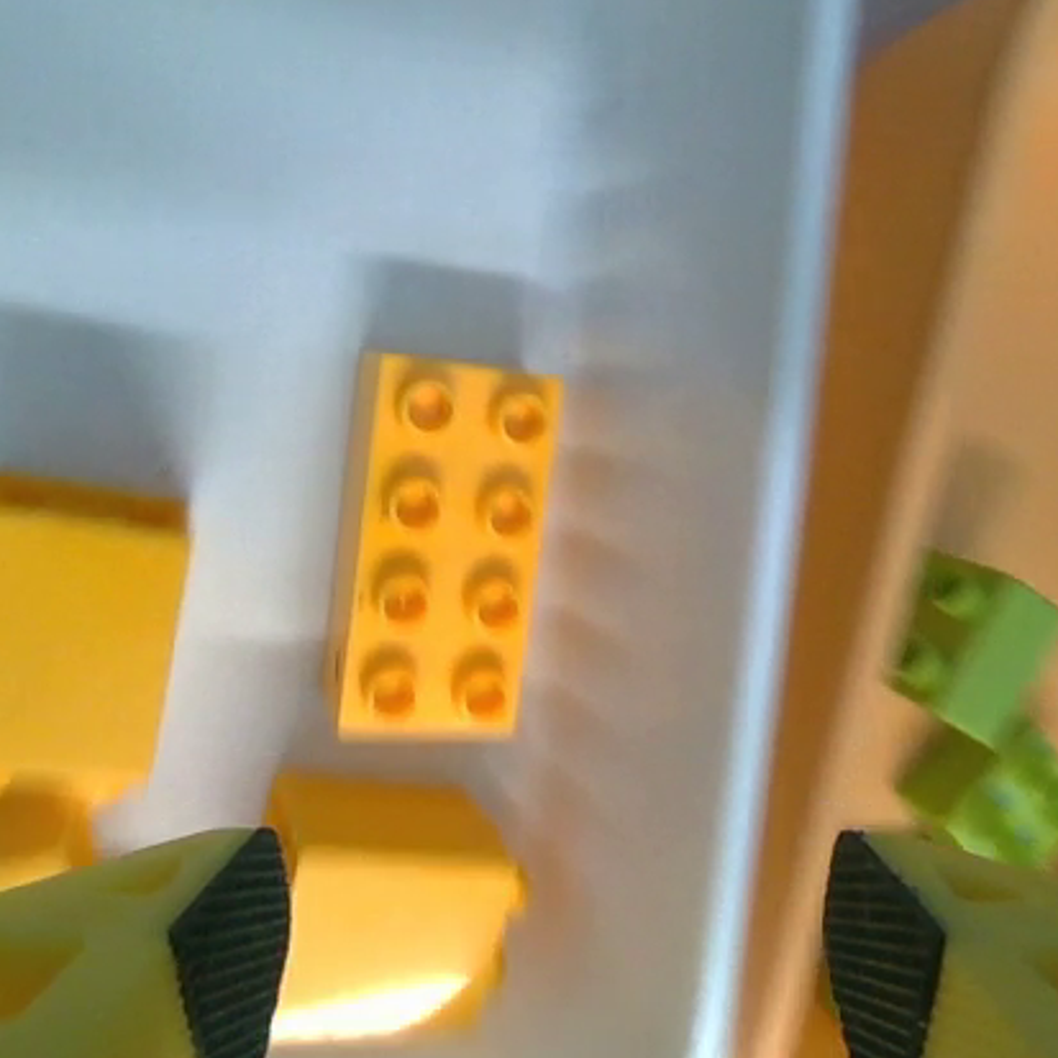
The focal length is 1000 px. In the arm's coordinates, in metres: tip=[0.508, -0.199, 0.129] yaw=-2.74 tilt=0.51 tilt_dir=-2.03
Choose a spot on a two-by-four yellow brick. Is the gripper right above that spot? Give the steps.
Two-by-four yellow brick: pixel (447, 546)
Going straight down, the gripper lands at: (371, 658)
Gap right in the image ≈ 0.012 m
Gap up in the image ≈ 0.019 m
Image right, in the arm's axes = (cos(yaw), sin(yaw)) = (cos(-2.74), sin(-2.74)) = (-0.920, -0.391)
Image up, in the arm's axes = (-sin(yaw), cos(yaw)) = (0.391, -0.920)
Move = gap right × image right + gap up × image up = 0.012 × (-0.920, -0.391) + 0.019 × (0.391, -0.920) = (-0.004, -0.022) m
Target = tip + move = (0.508, -0.199) + (-0.004, -0.022) = (0.504, -0.221) m
Length of the move = √((-0.004)² + (-0.022)²) = 0.022 m
Lined up (within 0.02 m)? 0.022 ≥ 0.02, so no
